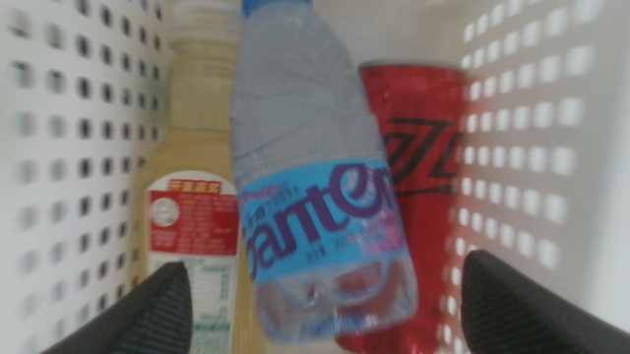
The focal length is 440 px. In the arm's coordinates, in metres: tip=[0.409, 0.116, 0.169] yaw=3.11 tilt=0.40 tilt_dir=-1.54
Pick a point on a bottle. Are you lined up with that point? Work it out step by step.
Bottle: at (331, 268)
Going straight down, the gripper lands at: (333, 262)
Gap right in the image ≈ -0.001 m
Gap up in the image ≈ -0.002 m
Image right, in the arm's axes = (cos(yaw), sin(yaw)) = (cos(3.11), sin(3.11)) = (-1.000, 0.032)
Image up, in the arm's axes = (-sin(yaw), cos(yaw)) = (-0.032, -1.000)
Move = gap right · image right + gap up · image up = -0.001 · (-1.000, 0.032) + (-0.002) · (-0.032, -1.000) = (0.001, 0.002) m
Target = tip + move = (0.409, 0.116) + (0.001, 0.002) = (0.410, 0.118) m
Distance to move = √(0.001² + 0.002²) = 0.002 m
Lined up (within 0.02 m)? 0.002 < 0.02, so yes
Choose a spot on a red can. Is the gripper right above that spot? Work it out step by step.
Red can: at (414, 91)
Going straight down, the gripper lands at: (333, 262)
Gap right in the image ≈ 0.043 m
Gap up in the image ≈ 0.070 m
Image right, in the arm's axes = (cos(yaw), sin(yaw)) = (cos(3.11), sin(3.11)) = (-1.000, 0.032)
Image up, in the arm's axes = (-sin(yaw), cos(yaw)) = (-0.032, -1.000)
Move = gap right · image right + gap up · image up = 0.043 · (-1.000, 0.032) + 0.070 · (-0.032, -1.000) = (-0.045, -0.069) m
Target = tip + move = (0.409, 0.116) + (-0.045, -0.069) = (0.364, 0.047) m
Distance to move = √((-0.045)² + (-0.069)²) = 0.082 m
Lined up (within 0.02 m)? 0.082 ≥ 0.02, so no
